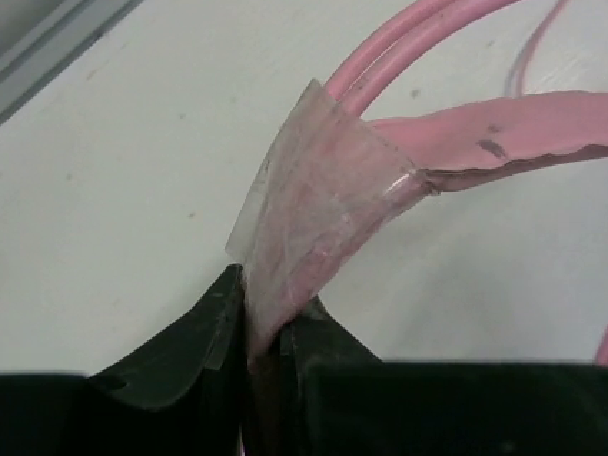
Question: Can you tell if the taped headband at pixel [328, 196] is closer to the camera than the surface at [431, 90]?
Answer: Yep.

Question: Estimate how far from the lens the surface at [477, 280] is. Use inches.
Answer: Approximately 17.0 in.

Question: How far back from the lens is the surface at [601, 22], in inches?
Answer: Approximately 17.1 in.

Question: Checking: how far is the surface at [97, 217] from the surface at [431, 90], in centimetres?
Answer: Approximately 28.9 cm.

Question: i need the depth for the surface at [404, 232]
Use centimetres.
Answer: Approximately 43.8 cm.

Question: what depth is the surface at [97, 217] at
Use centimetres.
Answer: Approximately 45.6 cm.

